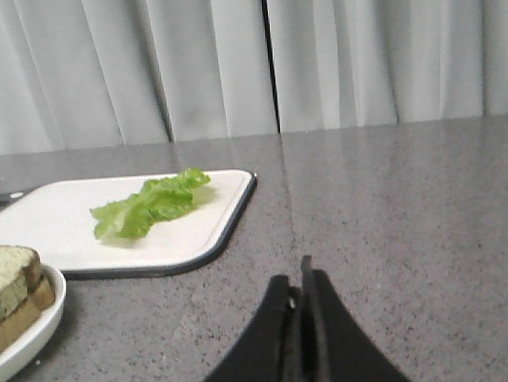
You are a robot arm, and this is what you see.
To aim at the plate near (23,350), must I shift up or down in what my camera sees?
A) down B) up
A
How far must you still advance to be level with the plate near (23,350)?
A) 0.268 metres B) 0.491 metres C) 0.146 metres
C
Tell me whether the plate near (23,350) is left or right of the end effector.
A) left B) right
A
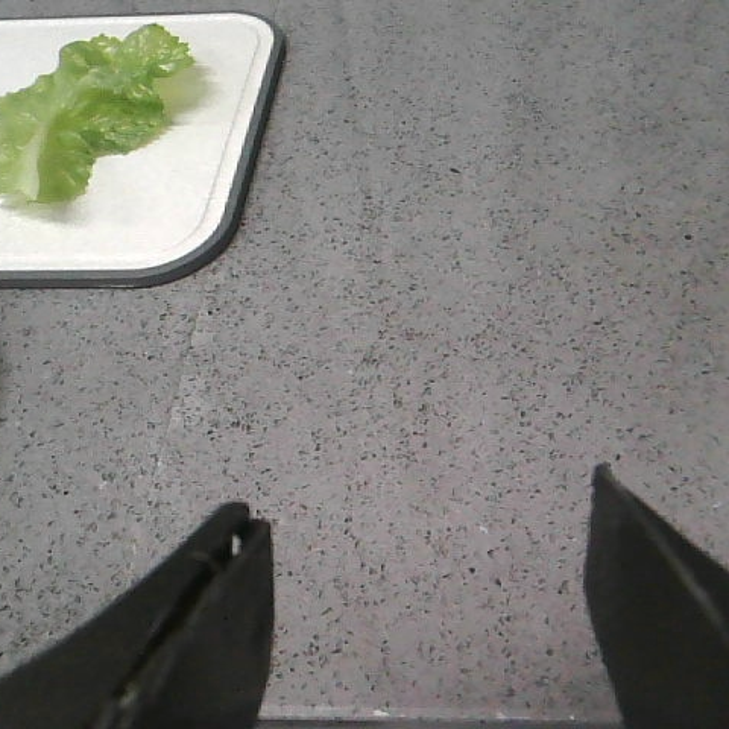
How far must you still advance to be level with the plate near (160,208)?
A) 0.609 metres B) 2.607 metres C) 0.294 metres D) 1.260 metres
C
Tell me whether the plate near (160,208) is left or right of the end effector.
A) right B) left
B
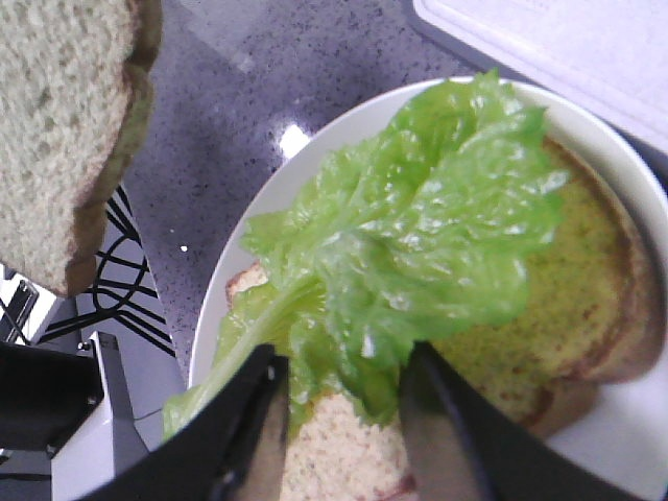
Tell me whether the plate near (624,428) is left or right of the end effector.
A) left B) right
B
